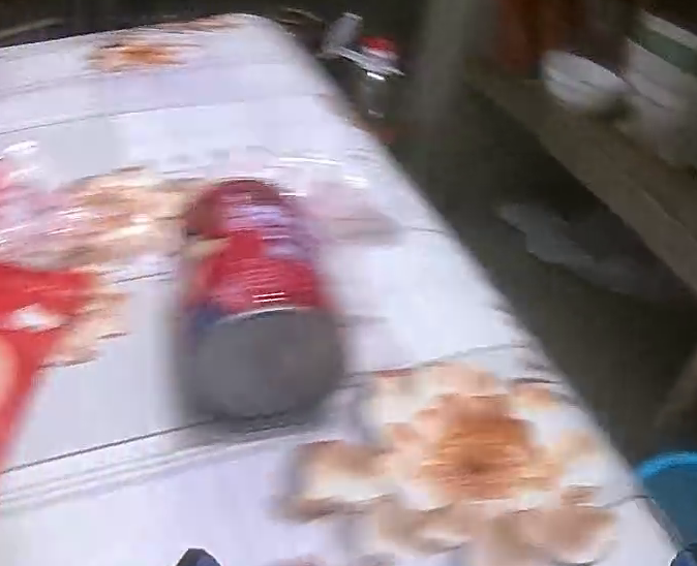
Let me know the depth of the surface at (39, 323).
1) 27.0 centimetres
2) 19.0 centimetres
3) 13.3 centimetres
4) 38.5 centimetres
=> 1
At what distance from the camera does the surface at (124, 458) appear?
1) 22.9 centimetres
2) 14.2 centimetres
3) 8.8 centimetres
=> 1
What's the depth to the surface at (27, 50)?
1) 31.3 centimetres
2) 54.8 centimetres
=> 2
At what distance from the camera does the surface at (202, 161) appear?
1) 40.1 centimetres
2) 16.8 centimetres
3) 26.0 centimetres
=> 1
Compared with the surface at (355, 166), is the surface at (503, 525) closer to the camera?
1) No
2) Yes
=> 2
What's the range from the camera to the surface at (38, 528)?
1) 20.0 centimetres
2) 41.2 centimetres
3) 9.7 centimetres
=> 1
